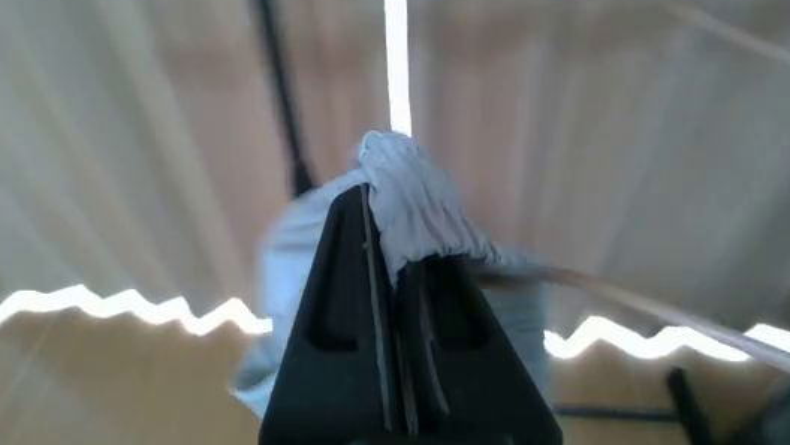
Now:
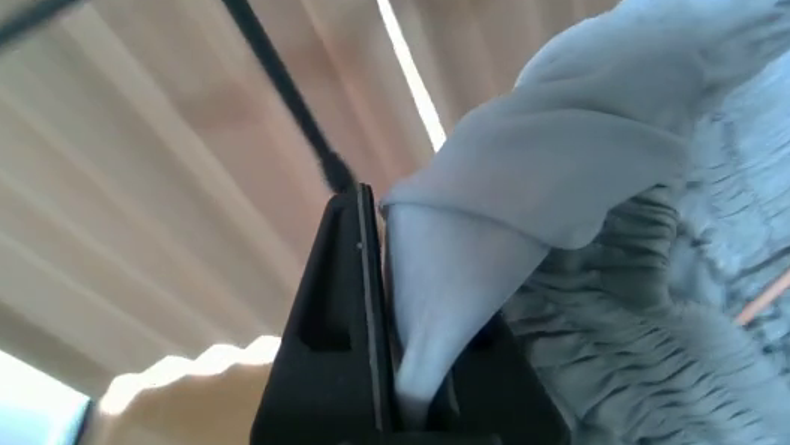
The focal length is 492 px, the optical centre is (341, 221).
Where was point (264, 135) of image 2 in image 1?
[239, 108]
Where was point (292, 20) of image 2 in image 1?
[303, 9]
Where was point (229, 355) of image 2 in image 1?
[135, 305]
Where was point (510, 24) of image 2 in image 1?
[505, 88]
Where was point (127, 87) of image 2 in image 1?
[114, 14]
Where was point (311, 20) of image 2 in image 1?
[322, 16]
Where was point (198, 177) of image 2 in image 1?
[159, 126]
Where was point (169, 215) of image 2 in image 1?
[117, 153]
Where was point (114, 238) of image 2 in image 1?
[50, 158]
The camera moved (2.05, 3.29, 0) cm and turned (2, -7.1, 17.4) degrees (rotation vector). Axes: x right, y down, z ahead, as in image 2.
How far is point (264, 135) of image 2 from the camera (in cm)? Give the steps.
Same point in image 1: (239, 108)
Lens distortion: small
Without the rotation = (239, 108) rotated by (-2, 7.1, -17.4) degrees = (275, 153)
Disparity in y = 153 - 135 = 18 px
Pixels from centre = 153 - 221 = -68 px
Depth = (focal length * move down - pixels from centre * move ahead) / disparity = (492 * 3.29 - (-68) * 0) / 18 = (1618.68 - 0) / 18 = 1618.68 / 18 = 89.9 cm
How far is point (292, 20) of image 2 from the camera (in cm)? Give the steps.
Same point in image 1: (303, 9)
Lens distortion: small
Without the rotation = (303, 9) rotated by (-2, 7.1, -17.4) degrees = (306, 42)
Disparity in y = 42 - 20 = 22 px
Pixels from centre = 42 - 221 = -179 px
Depth = (focal length * move down - pixels from centre * move ahead) / disparity = (492 * 3.29 - (-179) * 0) / 22 = (1618.68 - 0) / 22 = 1618.68 / 22 = 73.6 cm
